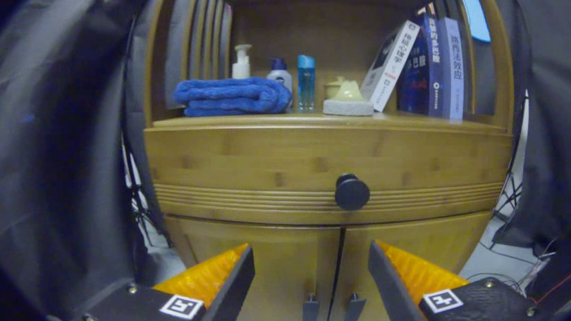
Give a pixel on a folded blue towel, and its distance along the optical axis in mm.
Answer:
(232, 95), 312 mm

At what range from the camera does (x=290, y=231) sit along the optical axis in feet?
0.97

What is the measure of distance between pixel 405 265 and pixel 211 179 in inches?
9.61

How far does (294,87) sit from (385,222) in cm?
43.8

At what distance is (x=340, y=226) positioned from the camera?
29.0 centimetres

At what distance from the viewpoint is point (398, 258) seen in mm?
114

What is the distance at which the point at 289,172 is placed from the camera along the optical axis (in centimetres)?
26.9

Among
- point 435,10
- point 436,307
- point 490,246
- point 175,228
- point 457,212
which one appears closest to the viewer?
point 436,307

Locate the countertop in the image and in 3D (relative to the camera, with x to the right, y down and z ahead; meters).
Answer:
(319, 122), at (0.039, -0.051, 0.259)

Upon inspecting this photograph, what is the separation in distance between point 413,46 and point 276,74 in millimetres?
335

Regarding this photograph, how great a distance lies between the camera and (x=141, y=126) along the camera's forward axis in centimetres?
61.7

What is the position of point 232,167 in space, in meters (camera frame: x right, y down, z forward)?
(-0.065, 0.010, 0.275)

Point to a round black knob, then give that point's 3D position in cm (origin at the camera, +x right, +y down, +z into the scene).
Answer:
[352, 192], at (7.0, 3.9, 23.2)

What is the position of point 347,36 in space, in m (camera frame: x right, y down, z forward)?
(0.160, -0.396, 0.533)

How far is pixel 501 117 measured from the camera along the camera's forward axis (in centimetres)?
23.6

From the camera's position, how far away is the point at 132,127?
61.4 cm

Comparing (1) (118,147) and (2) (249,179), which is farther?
(1) (118,147)

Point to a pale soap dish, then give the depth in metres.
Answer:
(347, 100), 0.293 metres

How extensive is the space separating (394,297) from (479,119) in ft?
1.31

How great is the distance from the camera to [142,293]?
0.226 ft

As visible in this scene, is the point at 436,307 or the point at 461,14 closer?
the point at 436,307
